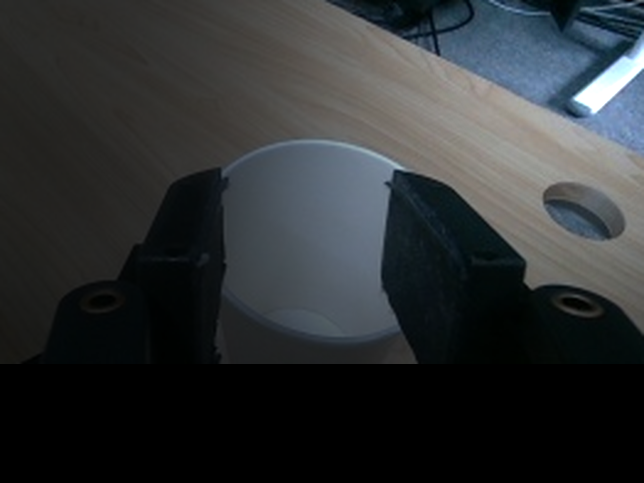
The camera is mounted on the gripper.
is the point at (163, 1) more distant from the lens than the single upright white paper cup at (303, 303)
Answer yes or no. yes
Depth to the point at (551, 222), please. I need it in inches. 13.9 inches
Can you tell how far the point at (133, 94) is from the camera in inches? 15.5 inches
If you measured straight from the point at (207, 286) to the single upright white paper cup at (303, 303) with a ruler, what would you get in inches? 7.8 inches
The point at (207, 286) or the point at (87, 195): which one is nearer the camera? the point at (207, 286)
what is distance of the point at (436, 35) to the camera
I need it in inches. 68.1 inches
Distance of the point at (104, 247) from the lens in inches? 11.5 inches
